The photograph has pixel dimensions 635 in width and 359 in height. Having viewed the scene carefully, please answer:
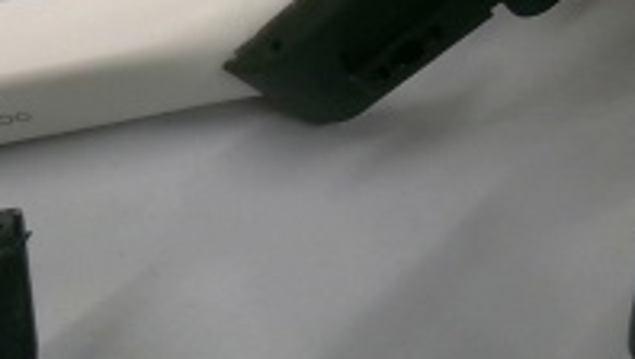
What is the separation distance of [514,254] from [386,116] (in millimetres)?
36

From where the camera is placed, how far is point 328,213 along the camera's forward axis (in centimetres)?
12.6

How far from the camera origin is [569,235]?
0.13 m

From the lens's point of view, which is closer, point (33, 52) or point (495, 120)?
point (33, 52)

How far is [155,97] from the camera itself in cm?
12.2

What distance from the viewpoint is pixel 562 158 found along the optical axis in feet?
0.45

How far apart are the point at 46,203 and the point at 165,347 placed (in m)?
0.04

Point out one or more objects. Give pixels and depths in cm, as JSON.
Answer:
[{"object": "tube", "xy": [46, 78], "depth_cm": 11.3}]

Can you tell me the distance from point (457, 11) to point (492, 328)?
0.171 feet

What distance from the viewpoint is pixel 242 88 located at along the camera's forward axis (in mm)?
126

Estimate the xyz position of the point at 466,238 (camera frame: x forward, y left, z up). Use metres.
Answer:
(0.126, -0.026, -0.011)

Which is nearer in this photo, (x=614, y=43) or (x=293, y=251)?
(x=293, y=251)

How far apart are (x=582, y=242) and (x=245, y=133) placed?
6.5 cm

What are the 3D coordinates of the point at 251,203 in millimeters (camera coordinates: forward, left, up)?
(125, 12, -4)

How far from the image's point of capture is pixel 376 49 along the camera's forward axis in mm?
115

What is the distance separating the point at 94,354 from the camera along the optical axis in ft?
0.35

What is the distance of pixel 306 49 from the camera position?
113mm
